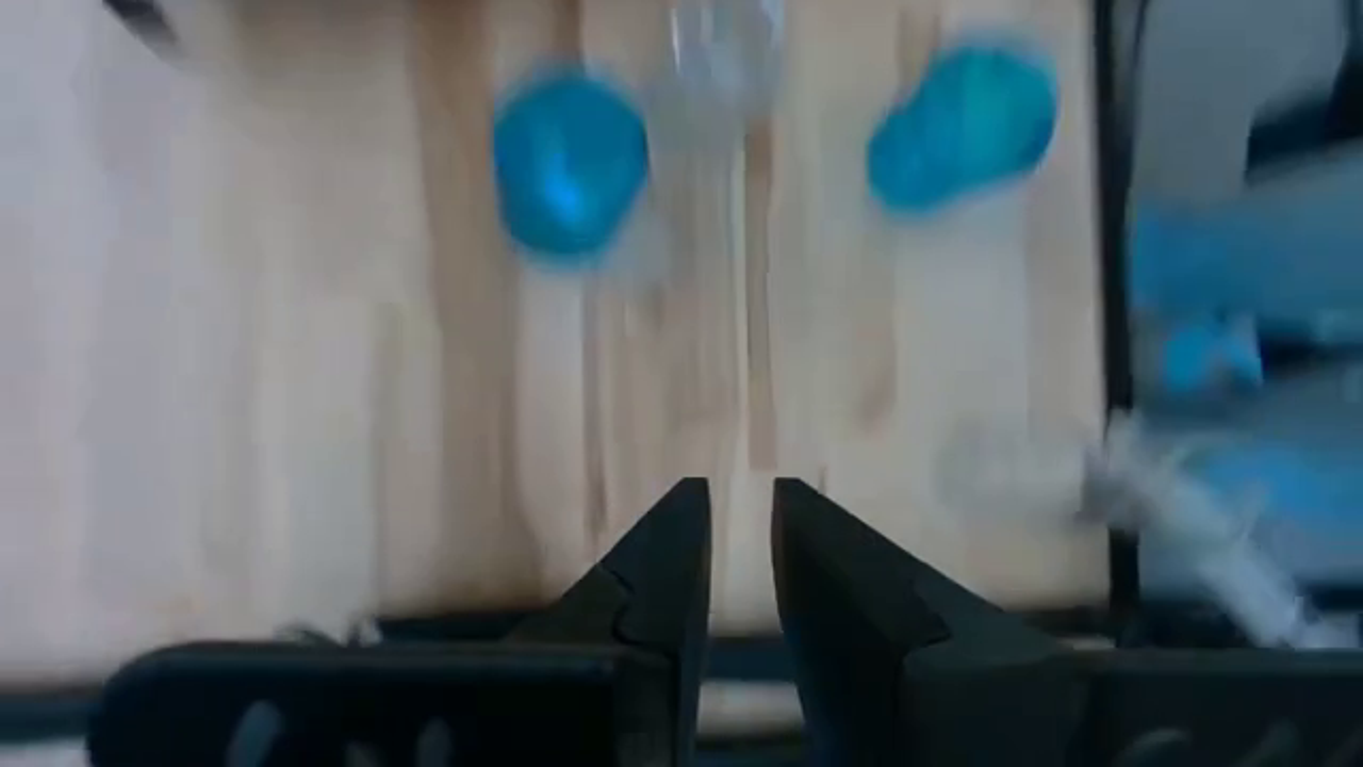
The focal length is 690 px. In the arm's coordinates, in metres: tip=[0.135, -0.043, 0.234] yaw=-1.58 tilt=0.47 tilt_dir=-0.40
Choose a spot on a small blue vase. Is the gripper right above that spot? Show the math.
Small blue vase: at (569, 141)
Going straight down, the gripper lands at: (614, 468)
Offset right in the picture ~ -0.026 m
Offset up in the picture ~ 0.127 m
Picture right, in the arm's axes = (cos(yaw), sin(yaw)) = (cos(-1.58), sin(-1.58)) = (-0.009, -1.000)
Picture up, in the arm's axes = (-sin(yaw), cos(yaw)) = (1.000, -0.009)
Move = offset right * picture right + offset up * picture up = -0.026 * (-0.009, -1.000) + 0.127 * (1.000, -0.009) = (0.127, 0.025) m
New position = tip + move = (0.135, -0.043) + (0.127, 0.025) = (0.262, -0.018) m
Distance to move = sqrt(0.127**2 + 0.025**2) = 0.129 m
Lined up (within 0.02 m)? 0.129 >= 0.02, so no
